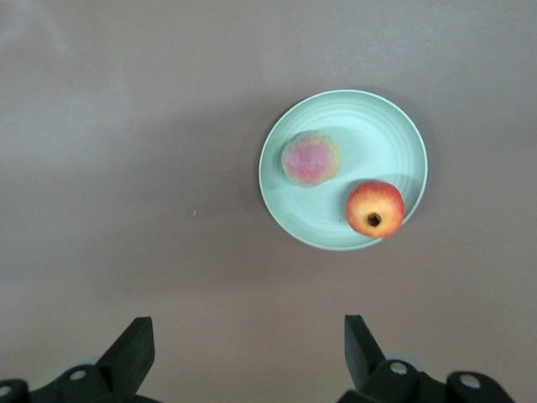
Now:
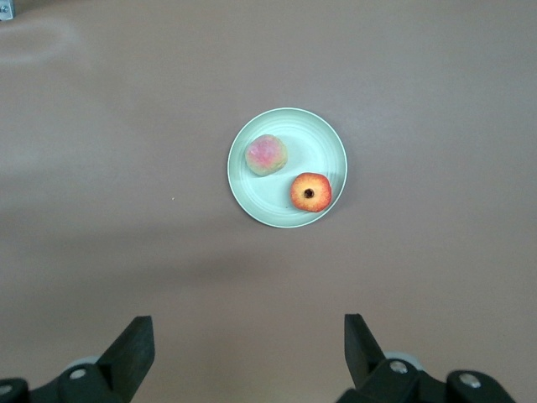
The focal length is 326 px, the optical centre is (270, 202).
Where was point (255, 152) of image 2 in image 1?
[296, 163]
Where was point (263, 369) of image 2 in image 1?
[312, 386]
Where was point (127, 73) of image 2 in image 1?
[112, 49]
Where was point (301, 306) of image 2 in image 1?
hidden
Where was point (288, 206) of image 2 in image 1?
[341, 218]
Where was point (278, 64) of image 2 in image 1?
[324, 16]
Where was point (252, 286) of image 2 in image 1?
[297, 307]
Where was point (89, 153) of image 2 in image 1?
[85, 160]
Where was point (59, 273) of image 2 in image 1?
[82, 290]
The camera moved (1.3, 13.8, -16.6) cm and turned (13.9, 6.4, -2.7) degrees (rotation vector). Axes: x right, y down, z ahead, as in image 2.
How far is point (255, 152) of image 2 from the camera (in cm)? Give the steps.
Same point in image 1: (296, 163)
Lens distortion: small
With the camera's turn undone = (296, 163) rotated by (-13.9, -6.4, 2.7) degrees = (259, 243)
Shift in y = 243 − 152 = 91 px
Pixels from centre = 243 − 202 = 41 px
Depth = (focal length × move down − pixels from centre × move ahead) / shift = (326 × 13.8 − 41 × (-16.6)) / 91 = (4498.8 − (-680.6)) / 91 = 5179.4 / 91 = 56.9 cm
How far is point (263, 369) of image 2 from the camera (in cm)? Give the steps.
Same point in image 1: (312, 386)
Lens distortion: small
With the camera's turn undone = (312, 386) rotated by (-13.9, -6.4, 2.7) degrees = (267, 509)
Shift in y = 509 − 369 = 140 px
Pixels from centre = 509 − 202 = 307 px
Depth = (focal length × move down − pixels from centre × move ahead) / shift = (326 × 13.8 − 307 × (-16.6)) / 140 = (4498.8 − (-5096.2)) / 140 = 9595 / 140 = 68.5 cm
